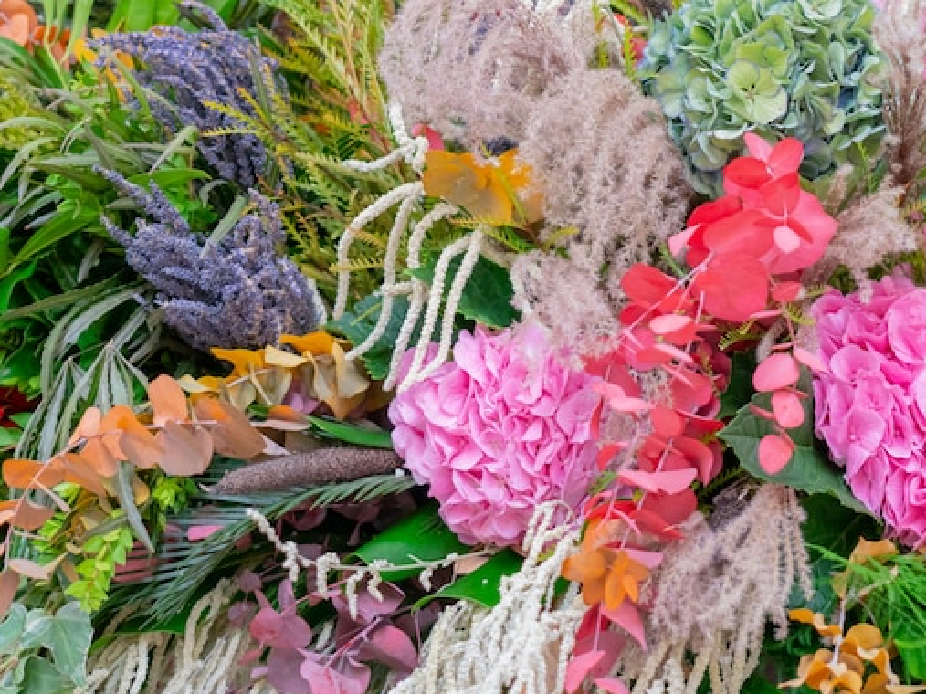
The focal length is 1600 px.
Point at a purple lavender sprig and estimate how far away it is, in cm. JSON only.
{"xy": [218, 273], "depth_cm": 103.7}
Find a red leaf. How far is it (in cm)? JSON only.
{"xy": [658, 479], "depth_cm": 86.3}
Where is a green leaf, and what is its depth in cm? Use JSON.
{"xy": [802, 461], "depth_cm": 90.4}
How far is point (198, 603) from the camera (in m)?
1.031
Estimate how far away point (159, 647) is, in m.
1.055
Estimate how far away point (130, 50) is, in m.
1.120
